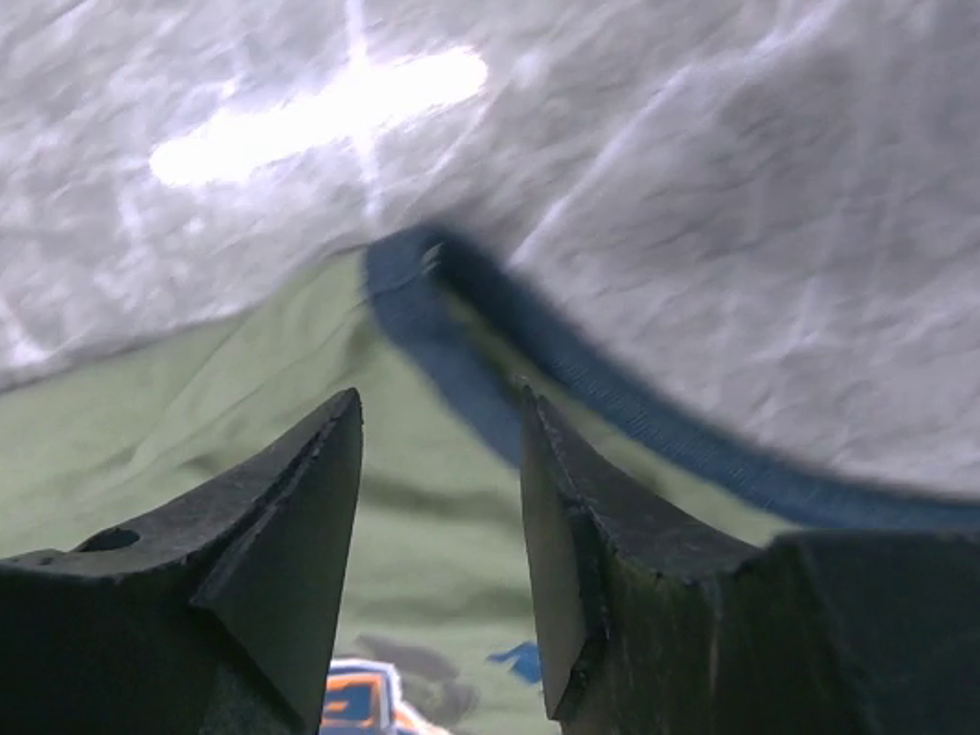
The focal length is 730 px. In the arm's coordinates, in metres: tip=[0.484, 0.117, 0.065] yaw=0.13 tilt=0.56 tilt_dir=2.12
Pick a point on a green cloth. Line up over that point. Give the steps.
Green cloth: at (45, 464)
Spot straight below the gripper: (487, 328)
Error right in the image ~ -0.158 m
Error up in the image ~ -0.068 m
Image right, in the arm's axes = (cos(yaw), sin(yaw)) = (cos(0.13), sin(0.13)) = (0.992, 0.130)
Image up, in the arm's axes = (-sin(yaw), cos(yaw)) = (-0.130, 0.992)
Move = error right * image right + error up * image up = -0.158 * (0.992, 0.130) + (-0.068) * (-0.130, 0.992) = (-0.148, -0.088) m
Goal = tip + move = (0.484, 0.117) + (-0.148, -0.088) = (0.336, 0.029) m
Distance to move = sqrt((-0.148)**2 + (-0.088)**2) = 0.172 m
Lined up before moving (within 0.02 m)? 0.172 >= 0.02, so no
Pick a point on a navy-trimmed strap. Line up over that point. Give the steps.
Navy-trimmed strap: at (569, 357)
Spot straight below the gripper: (487, 328)
Error right in the image ~ 0.021 m
Error up in the image ~ -0.007 m
Image right, in the arm's axes = (cos(yaw), sin(yaw)) = (cos(0.13), sin(0.13)) = (0.992, 0.130)
Image up, in the arm's axes = (-sin(yaw), cos(yaw)) = (-0.130, 0.992)
Move = error right * image right + error up * image up = 0.021 * (0.992, 0.130) + (-0.007) * (-0.130, 0.992) = (0.022, -0.004) m
Goal = tip + move = (0.484, 0.117) + (0.022, -0.004) = (0.506, 0.113) m
Distance to move = sqrt(0.022**2 + (-0.004)**2) = 0.022 m
Lined up before moving (within 0.02 m)? 0.022 >= 0.02, so no
